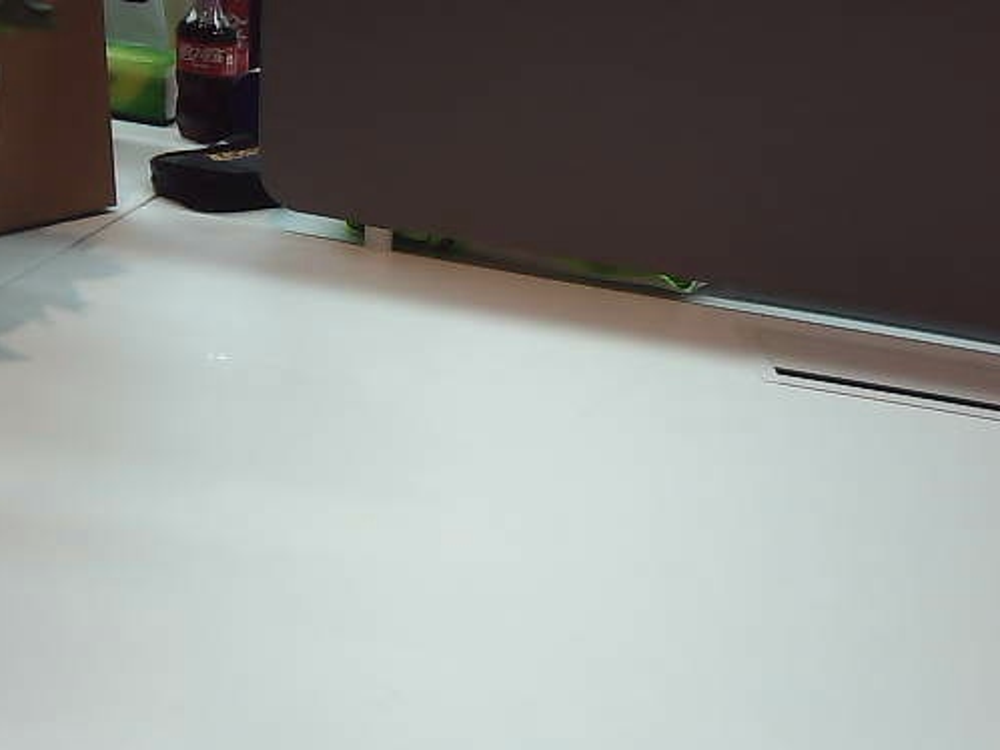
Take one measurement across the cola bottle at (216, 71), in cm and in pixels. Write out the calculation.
True size ≈ 7.5 cm
Opposite edges: (177, 71), (245, 71)
Size in pixels = 245 − 177 = 68 px
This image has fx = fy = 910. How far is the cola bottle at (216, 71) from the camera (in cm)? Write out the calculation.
Depth = focal length × true size ÷ size in pixels = 910 × 7.5 ÷ 68 = 100.4 cm
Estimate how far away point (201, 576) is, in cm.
38.1
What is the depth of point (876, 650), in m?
0.403
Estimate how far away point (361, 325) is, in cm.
64.6
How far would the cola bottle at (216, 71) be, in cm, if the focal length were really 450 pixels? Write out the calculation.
Depth = focal length × true size ÷ size in pixels = 450 × 7.5 ÷ 68 = 49.6 cm
